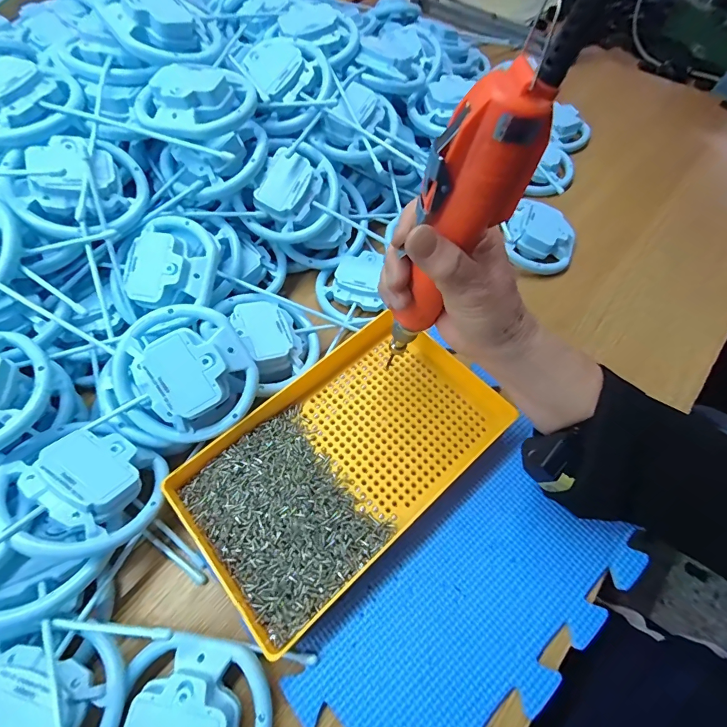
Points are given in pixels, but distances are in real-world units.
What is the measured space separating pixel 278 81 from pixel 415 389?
326 millimetres

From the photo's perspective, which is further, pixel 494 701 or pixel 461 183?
pixel 494 701

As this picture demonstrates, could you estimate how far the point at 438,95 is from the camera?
0.463 m

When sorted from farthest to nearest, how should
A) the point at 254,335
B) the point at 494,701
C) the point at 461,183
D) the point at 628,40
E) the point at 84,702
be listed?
the point at 628,40, the point at 254,335, the point at 494,701, the point at 84,702, the point at 461,183

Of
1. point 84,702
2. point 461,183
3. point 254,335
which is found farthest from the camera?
point 254,335

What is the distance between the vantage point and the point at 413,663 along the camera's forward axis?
0.896 feet

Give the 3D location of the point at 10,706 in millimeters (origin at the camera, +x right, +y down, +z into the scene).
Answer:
(-200, 194, 228)

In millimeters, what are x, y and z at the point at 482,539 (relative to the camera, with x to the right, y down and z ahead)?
(92, 136, 311)

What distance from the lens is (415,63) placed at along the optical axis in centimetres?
50.7

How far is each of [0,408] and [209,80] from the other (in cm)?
30.7

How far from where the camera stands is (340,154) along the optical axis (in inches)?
16.39

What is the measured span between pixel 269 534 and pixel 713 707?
1.363ft

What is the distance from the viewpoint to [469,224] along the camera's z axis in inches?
8.51

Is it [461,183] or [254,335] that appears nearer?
[461,183]

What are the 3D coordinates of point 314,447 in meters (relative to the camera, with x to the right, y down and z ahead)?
(-0.041, 0.070, 0.336)

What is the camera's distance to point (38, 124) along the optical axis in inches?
13.27

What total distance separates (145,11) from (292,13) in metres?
0.164

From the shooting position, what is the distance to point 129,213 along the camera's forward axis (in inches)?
13.88

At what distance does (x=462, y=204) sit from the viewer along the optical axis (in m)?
0.206

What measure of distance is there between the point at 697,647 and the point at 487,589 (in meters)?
0.246

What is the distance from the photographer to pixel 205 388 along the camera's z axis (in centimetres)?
29.6

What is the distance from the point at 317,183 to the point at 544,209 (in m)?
0.261
